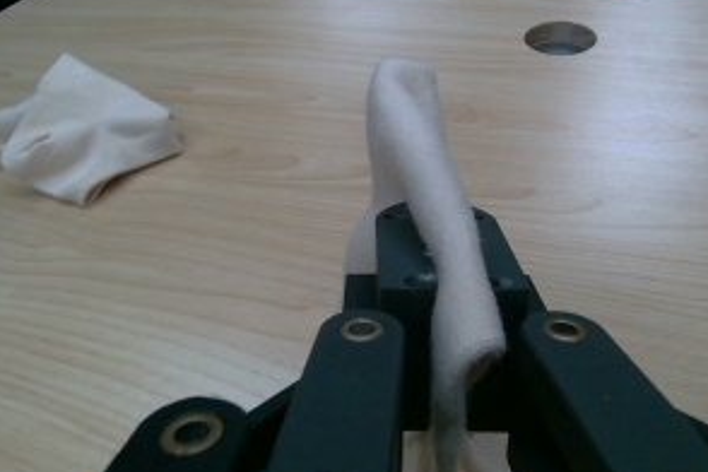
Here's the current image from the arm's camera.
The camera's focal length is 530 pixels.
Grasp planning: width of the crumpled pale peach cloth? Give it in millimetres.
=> 84 millimeters.
